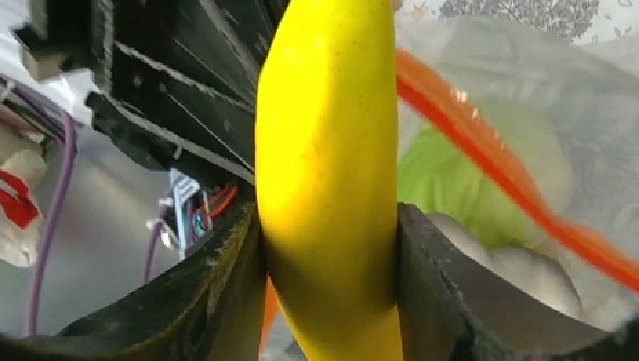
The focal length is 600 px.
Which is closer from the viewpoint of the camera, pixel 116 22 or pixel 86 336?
pixel 86 336

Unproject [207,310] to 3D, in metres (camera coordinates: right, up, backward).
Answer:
(-0.016, -0.018, -0.087)

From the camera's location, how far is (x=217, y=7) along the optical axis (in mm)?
148

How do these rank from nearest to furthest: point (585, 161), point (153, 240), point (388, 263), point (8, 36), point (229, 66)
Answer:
point (388, 263), point (229, 66), point (585, 161), point (8, 36), point (153, 240)

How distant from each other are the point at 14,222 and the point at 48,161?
0.137 meters

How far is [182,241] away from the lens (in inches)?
22.09

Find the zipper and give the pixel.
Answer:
[516, 185]

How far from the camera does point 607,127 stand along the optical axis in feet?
1.140

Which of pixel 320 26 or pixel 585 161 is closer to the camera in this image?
pixel 320 26

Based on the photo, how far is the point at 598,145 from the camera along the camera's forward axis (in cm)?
34.6

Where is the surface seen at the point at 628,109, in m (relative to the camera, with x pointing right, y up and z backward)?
(0.182, 0.042, -0.344)

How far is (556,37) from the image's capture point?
1.309ft

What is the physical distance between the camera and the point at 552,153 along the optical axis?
356 mm

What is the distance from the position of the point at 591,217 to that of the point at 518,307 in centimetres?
28.0

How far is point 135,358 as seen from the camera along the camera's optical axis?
0.056 metres

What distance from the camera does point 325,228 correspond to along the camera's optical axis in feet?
0.378

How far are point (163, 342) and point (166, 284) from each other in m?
0.026
